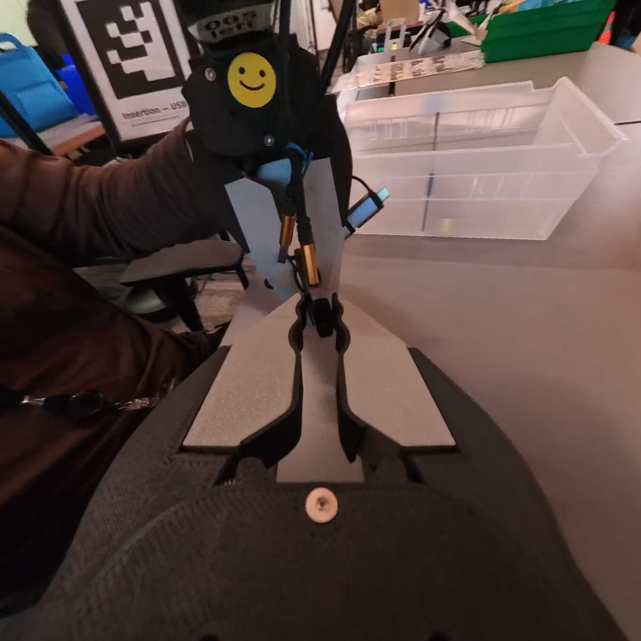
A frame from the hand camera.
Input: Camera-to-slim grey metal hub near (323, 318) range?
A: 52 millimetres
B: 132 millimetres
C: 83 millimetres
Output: B
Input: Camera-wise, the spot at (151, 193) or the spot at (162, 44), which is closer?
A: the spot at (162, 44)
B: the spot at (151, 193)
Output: B
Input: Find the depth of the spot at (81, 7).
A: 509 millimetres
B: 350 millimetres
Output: A
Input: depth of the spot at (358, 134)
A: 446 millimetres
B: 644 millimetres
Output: A
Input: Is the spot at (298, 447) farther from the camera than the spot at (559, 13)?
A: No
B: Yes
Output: A
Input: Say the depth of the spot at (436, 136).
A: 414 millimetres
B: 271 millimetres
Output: A
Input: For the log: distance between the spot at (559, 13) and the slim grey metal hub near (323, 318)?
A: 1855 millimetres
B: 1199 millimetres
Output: B
